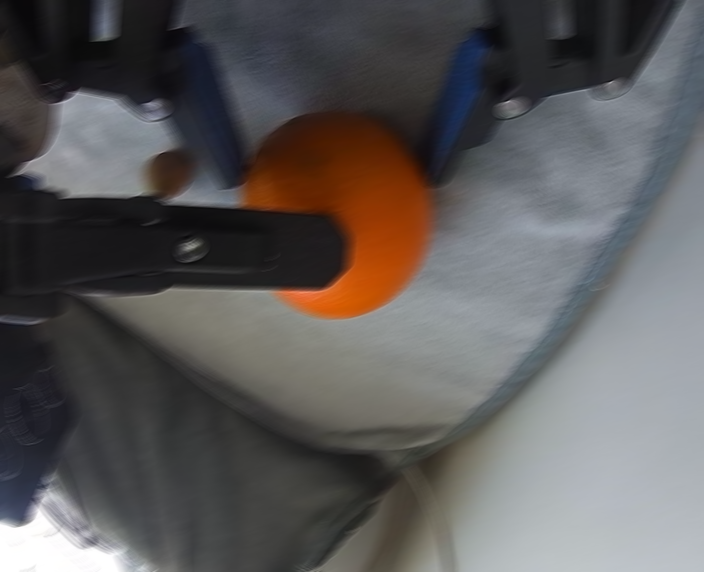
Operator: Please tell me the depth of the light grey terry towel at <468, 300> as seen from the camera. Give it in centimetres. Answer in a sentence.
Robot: The distance between the lens and the light grey terry towel at <468, 300> is 16.1cm.
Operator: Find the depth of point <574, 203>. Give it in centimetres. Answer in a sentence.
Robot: The camera is separated from point <574, 203> by 11.3cm.
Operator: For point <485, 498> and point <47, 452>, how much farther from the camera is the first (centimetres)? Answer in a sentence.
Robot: How much farther point <485, 498> is than point <47, 452> from the camera: 7.4cm.
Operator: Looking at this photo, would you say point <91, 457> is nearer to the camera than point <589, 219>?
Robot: No
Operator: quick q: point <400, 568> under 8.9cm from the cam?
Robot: No
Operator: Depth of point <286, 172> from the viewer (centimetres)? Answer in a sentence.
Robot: The camera sees point <286, 172> at a depth of 9.5cm.
